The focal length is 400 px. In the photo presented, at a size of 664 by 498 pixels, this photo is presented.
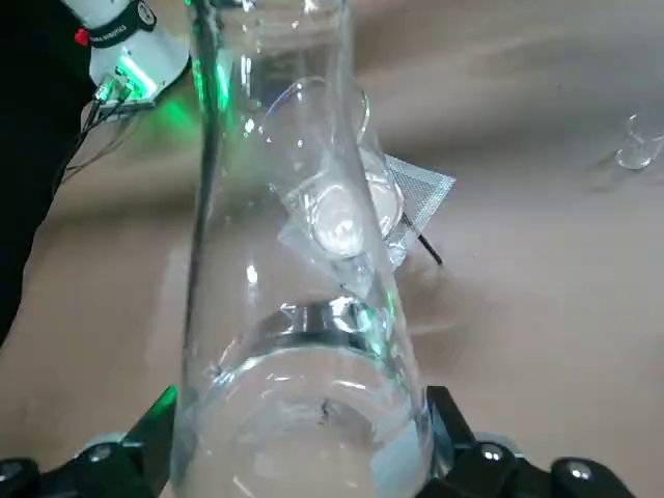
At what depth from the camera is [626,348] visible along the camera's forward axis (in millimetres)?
361

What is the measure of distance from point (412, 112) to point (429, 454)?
1.691 feet

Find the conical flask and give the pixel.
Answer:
[302, 343]

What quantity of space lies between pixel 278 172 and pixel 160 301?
0.331 metres

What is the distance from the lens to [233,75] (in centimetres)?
34.1

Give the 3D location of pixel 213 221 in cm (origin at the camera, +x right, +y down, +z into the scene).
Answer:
(-12.3, -3.0, 41.0)

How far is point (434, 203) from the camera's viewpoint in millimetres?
341

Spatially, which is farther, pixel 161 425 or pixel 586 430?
pixel 586 430

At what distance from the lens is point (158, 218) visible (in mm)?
651

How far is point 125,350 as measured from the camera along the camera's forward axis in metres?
0.554

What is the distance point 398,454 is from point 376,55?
25.24 inches

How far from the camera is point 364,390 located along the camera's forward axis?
151 mm

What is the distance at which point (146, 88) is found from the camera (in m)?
0.783

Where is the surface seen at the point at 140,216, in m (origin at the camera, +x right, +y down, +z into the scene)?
(-0.321, -0.057, 0.667)

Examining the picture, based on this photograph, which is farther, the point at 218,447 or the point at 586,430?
the point at 586,430

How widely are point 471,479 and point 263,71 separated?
334 millimetres

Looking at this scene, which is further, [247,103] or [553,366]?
[553,366]

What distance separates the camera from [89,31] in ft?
2.343
